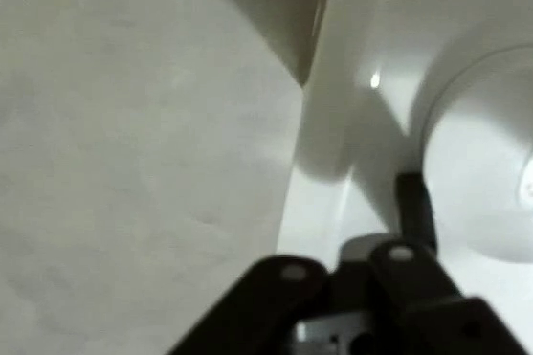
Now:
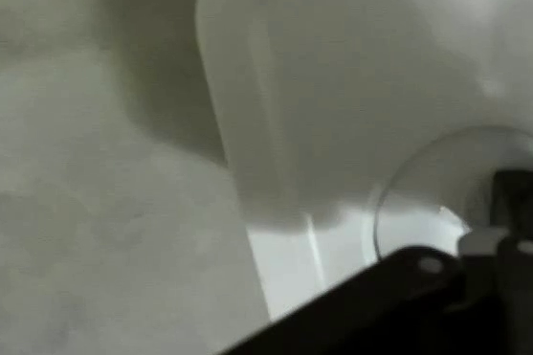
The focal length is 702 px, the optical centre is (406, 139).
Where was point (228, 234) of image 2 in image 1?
[206, 79]
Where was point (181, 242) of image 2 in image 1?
[157, 69]
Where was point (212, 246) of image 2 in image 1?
[187, 85]
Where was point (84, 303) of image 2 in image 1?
[36, 91]
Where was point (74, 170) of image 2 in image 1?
out of view
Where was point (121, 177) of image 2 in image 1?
out of view
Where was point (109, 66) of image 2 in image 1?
out of view
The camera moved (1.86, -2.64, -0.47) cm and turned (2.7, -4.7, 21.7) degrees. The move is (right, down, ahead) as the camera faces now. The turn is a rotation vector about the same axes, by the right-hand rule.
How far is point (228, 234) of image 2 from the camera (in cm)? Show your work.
Same point in image 1: (206, 79)
Lens distortion: small
With the camera's turn undone = (206, 79) rotated by (-2.7, 4.7, -21.7) degrees = (264, 178)
Disparity in y = 178 − 234 = -56 px
Pixels from centre = 178 − 139 = 39 px
Depth = (focal length × move down − pixels from centre × move ahead) / disparity = (702 × (-2.64) − 39 × (-0.47)) / (-56) = (-1853.28 − (-18.33)) / (-56) = -1834.95 / (-56) = 32.8 cm
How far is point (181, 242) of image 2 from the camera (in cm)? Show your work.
Same point in image 1: (157, 69)
Lens distortion: small
With the camera's turn undone = (157, 69) rotated by (-2.7, 4.7, -21.7) degrees = (217, 187)
Disparity in y = 187 − 242 = -55 px
Pixels from centre = 187 − 139 = 48 px
Depth = (focal length × move down − pixels from centre × move ahead) / disparity = (702 × (-2.64) − 48 × (-0.47)) / (-55) = (-1853.28 − (-22.56)) / (-55) = -1830.72 / (-55) = 33.3 cm
